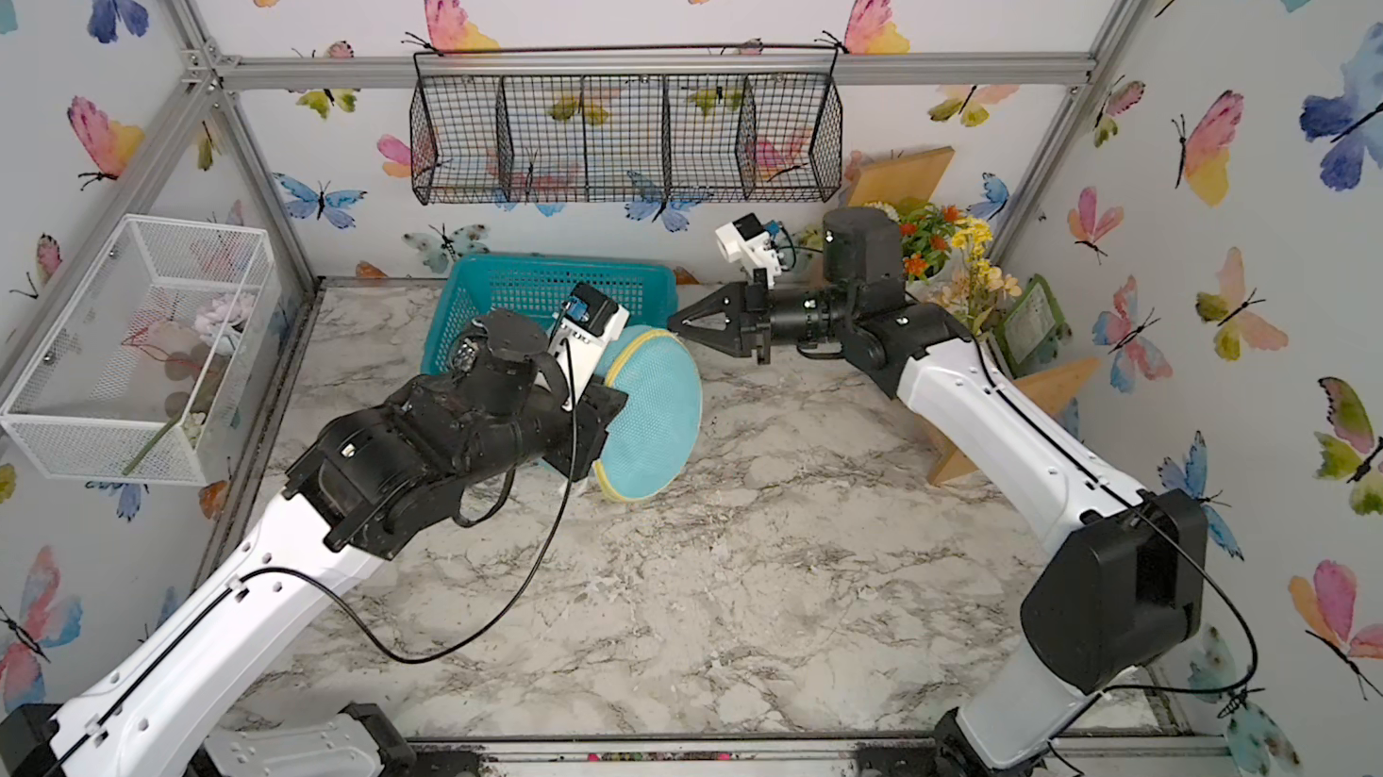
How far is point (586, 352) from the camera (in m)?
0.54
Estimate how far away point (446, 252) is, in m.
1.23
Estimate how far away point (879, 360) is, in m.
0.61
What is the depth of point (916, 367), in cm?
57.9
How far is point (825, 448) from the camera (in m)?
1.02
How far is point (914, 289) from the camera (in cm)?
97.7
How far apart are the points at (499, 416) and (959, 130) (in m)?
0.90
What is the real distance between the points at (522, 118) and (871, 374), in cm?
61.8
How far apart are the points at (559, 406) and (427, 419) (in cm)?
11.7
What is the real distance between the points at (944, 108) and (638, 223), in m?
0.48
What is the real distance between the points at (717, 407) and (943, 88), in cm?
55.7
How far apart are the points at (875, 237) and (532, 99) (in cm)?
54.7
